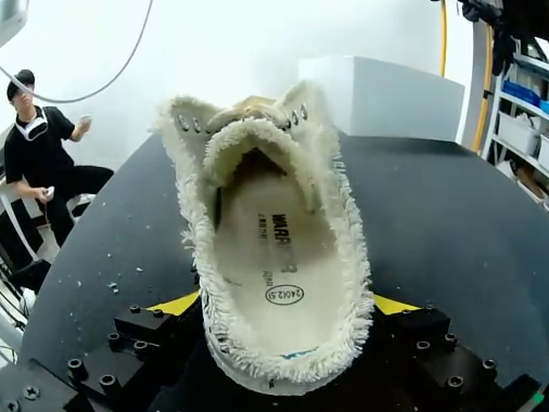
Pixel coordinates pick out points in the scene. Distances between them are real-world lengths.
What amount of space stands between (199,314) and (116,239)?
0.436 ft

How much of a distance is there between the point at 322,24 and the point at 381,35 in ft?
1.431

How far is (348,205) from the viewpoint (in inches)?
3.67

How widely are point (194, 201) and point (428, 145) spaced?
0.423 m

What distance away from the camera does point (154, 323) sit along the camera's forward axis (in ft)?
0.211

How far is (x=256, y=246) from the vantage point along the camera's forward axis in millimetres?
124

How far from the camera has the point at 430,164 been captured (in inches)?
10.93

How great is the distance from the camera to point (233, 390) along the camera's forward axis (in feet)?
0.255

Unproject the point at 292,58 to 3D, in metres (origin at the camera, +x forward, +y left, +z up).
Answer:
(1.252, -0.104, 0.955)

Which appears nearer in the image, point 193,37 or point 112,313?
point 112,313

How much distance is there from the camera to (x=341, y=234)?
0.091 metres

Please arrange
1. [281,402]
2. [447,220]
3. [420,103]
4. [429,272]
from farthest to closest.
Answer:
[420,103] > [447,220] > [429,272] > [281,402]

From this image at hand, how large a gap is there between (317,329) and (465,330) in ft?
0.325

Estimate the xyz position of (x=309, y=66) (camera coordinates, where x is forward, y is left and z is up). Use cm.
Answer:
(50.0, -8.5, 35.4)

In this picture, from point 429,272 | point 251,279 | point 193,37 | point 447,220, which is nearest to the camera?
point 251,279

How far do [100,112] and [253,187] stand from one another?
1746 millimetres

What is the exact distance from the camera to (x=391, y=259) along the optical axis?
0.141 m

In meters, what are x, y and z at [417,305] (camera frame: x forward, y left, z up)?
(0.108, -0.085, -0.058)

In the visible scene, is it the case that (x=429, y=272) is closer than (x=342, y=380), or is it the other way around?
(x=342, y=380)

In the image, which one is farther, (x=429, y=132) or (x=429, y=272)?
(x=429, y=132)

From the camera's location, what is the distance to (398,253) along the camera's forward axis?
0.145 meters

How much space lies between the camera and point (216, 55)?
117.7cm

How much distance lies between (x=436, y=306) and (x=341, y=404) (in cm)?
8.3
